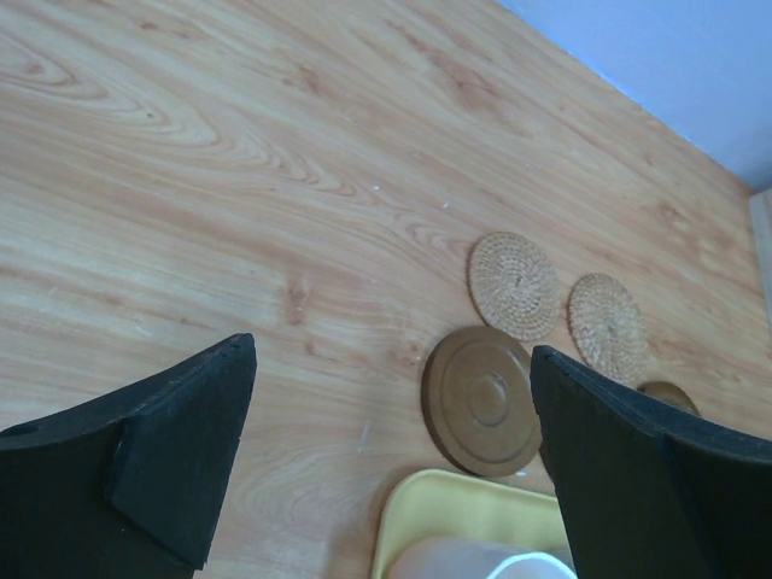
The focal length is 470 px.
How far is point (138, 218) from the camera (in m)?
0.272
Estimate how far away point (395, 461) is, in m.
0.305
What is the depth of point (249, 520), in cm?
25.4
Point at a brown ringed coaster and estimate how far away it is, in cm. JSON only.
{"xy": [480, 419], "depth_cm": 34.1}
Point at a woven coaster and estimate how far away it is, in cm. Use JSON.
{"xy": [513, 278], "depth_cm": 40.3}
